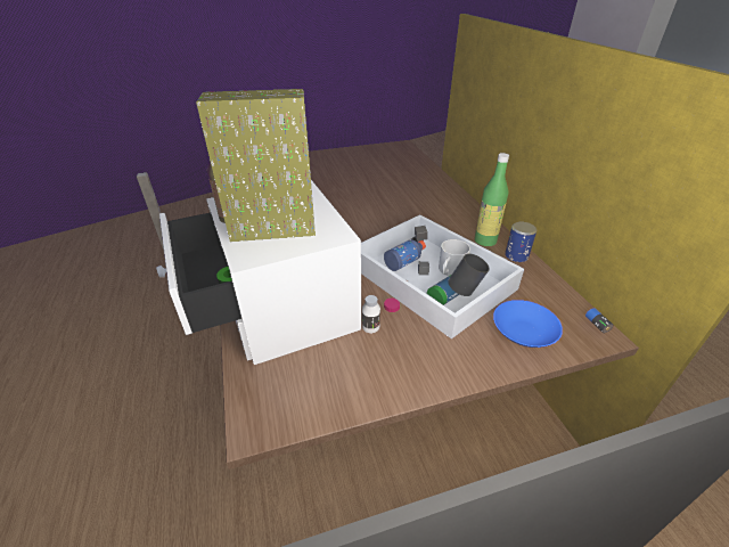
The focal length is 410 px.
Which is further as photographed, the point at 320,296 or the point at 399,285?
the point at 399,285

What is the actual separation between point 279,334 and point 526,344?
1.925 ft

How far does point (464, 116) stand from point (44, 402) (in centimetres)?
230.9

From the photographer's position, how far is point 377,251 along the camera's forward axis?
1315 millimetres

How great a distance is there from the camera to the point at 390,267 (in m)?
1.26

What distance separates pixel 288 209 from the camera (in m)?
0.87

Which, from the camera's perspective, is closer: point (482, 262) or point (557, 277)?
point (482, 262)

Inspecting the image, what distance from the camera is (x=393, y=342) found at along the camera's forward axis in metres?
1.04

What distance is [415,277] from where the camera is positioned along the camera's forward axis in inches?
48.79

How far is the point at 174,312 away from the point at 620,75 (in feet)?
7.21

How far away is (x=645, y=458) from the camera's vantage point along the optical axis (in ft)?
2.12

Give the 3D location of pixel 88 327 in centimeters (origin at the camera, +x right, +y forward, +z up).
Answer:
(-144.1, 214.1, -28.2)

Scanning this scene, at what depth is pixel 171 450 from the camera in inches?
63.41

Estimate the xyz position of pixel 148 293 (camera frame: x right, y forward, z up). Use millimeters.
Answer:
(-1240, 2357, -114)

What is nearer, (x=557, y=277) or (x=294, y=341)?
(x=294, y=341)

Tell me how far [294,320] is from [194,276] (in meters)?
0.28

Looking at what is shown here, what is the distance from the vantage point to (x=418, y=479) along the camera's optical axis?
60.00 inches
